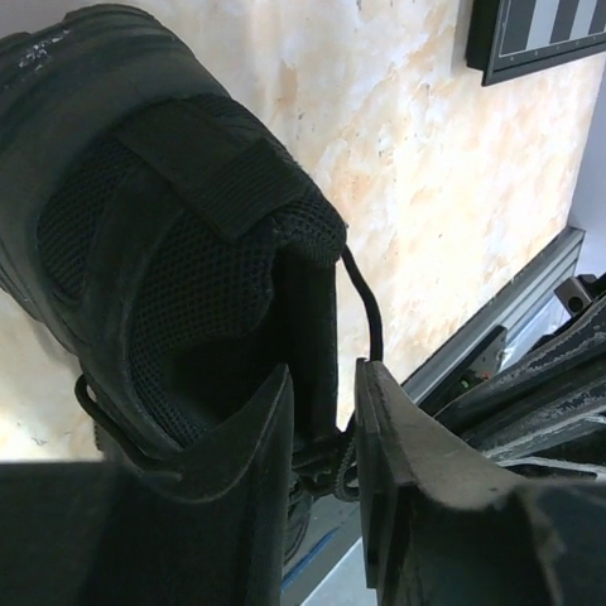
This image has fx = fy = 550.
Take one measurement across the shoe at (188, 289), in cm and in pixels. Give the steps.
True size ≈ 14.0 cm
Endpoints: (7, 37), (306, 452)
Size in the image = √((306 − 7)² + (452 − 37)²) = 511 px
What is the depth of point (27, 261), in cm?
14.1
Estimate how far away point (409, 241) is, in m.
0.388
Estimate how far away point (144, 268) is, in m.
0.114
